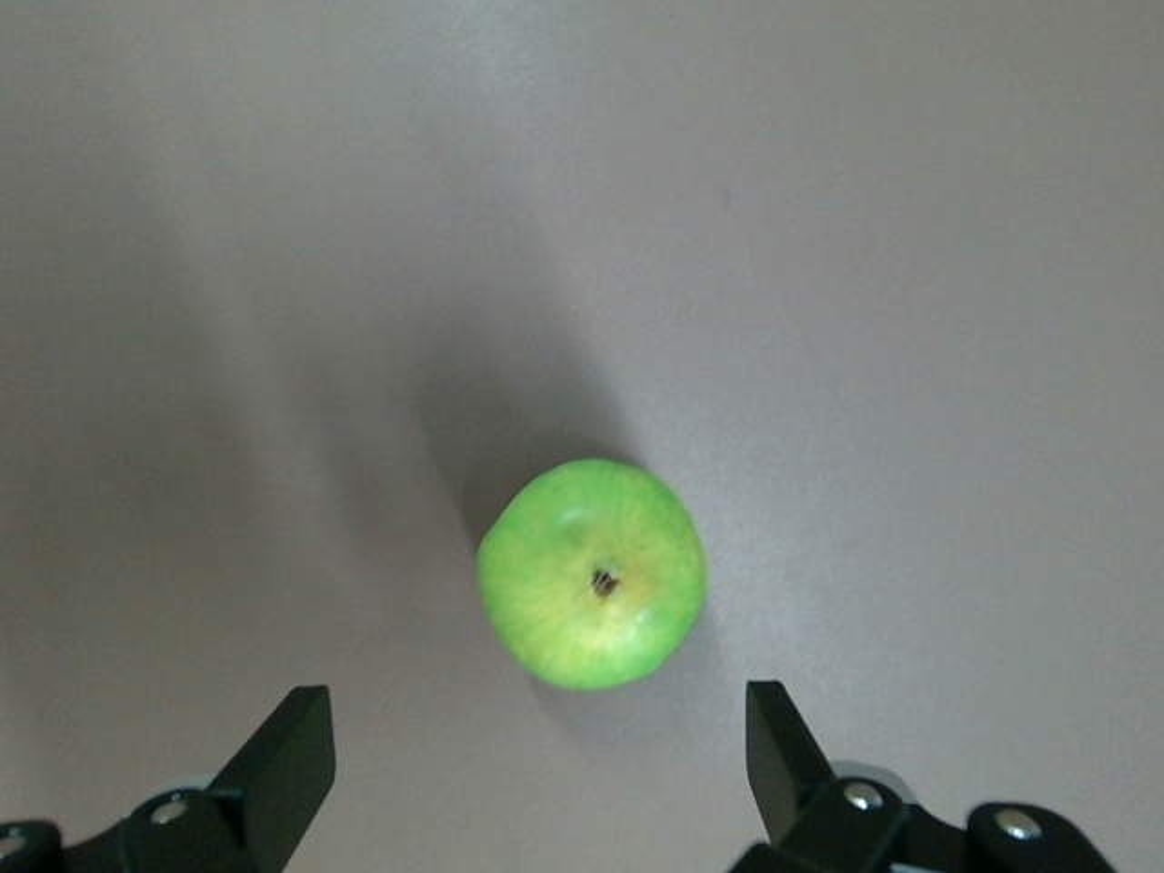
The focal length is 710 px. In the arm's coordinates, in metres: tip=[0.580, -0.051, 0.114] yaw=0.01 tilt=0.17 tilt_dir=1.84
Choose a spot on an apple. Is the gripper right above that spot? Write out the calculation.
Apple: at (592, 571)
Spot straight below the gripper: (557, 642)
Error right in the picture: about 0.010 m
Error up in the picture: about 0.021 m
Picture right, in the arm's axes = (cos(yaw), sin(yaw)) = (cos(0.01), sin(0.01)) = (1.000, 0.010)
Picture up, in the arm's axes = (-sin(yaw), cos(yaw)) = (-0.010, 1.000)
Move = error right * picture right + error up * picture up = 0.010 * (1.000, 0.010) + 0.021 * (-0.010, 1.000) = (0.010, 0.021) m
Goal = tip + move = (0.580, -0.051) + (0.010, 0.021) = (0.590, -0.030) m
Distance to move = sqrt(0.010^2 + 0.021^2) = 0.023 m
Lined up (within 0.02 m)? 0.023 >= 0.02, so no
